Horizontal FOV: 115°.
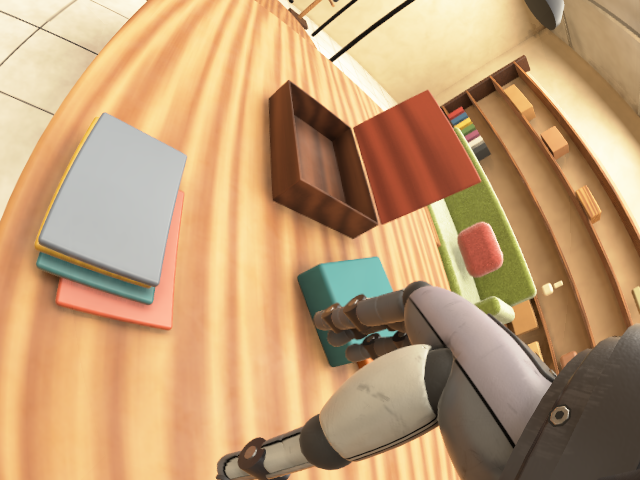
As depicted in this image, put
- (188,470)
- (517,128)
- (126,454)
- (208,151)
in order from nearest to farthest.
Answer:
(126,454) → (188,470) → (208,151) → (517,128)

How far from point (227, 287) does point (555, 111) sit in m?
4.97

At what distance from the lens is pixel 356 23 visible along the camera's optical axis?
186.65 inches

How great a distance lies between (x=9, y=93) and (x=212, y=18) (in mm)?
1026

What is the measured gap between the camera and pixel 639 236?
2272 mm

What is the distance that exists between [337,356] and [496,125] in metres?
5.20

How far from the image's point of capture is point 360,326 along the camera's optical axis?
0.15 m

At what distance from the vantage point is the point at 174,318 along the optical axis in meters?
0.22

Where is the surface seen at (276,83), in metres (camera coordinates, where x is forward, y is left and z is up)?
(0.541, 0.081, 0.291)

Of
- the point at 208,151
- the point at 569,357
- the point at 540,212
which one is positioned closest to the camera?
the point at 208,151

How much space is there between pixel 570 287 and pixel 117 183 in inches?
168.61

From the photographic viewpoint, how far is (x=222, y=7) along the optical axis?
53.2cm

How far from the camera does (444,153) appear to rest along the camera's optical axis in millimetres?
441

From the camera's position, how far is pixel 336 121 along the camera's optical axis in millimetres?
550

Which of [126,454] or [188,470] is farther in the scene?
[188,470]

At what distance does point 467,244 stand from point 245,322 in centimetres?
237.8

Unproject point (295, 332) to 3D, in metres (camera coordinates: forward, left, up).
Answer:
(0.315, 0.025, -0.094)

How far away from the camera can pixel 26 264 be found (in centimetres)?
14.9

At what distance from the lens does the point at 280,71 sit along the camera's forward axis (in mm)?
581

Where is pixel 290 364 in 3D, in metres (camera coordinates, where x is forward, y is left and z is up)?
(0.290, 0.028, -0.120)

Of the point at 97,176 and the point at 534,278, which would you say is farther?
the point at 534,278

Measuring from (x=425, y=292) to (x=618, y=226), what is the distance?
445.1cm

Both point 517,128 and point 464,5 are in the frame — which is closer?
point 517,128
